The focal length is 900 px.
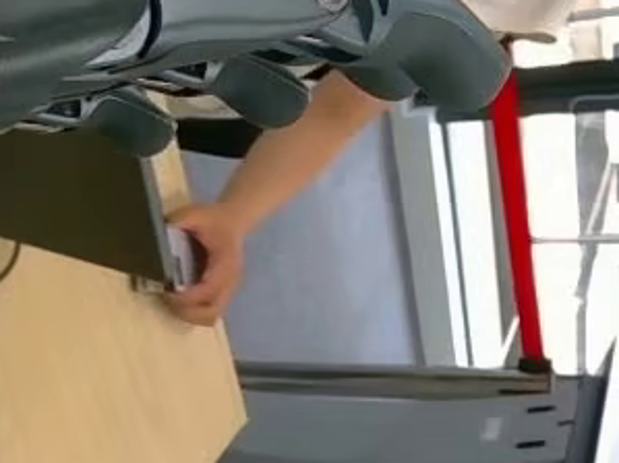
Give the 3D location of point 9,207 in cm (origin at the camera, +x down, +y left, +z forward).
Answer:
(-1.1, 14.5, 42.9)

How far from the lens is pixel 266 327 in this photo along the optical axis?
1.929m

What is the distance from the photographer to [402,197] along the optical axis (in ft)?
9.182

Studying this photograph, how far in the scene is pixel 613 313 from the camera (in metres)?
3.085

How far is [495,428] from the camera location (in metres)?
1.294

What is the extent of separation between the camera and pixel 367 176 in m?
2.536

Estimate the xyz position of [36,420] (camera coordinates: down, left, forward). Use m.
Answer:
(0.123, 0.178, 0.567)

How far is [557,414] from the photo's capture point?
4.249ft

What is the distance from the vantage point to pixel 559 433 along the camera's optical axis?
125.2cm

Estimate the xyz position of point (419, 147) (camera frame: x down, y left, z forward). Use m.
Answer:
(-0.247, -0.325, 2.756)

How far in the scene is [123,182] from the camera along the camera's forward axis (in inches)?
13.72

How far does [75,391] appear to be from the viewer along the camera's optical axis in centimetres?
60.4
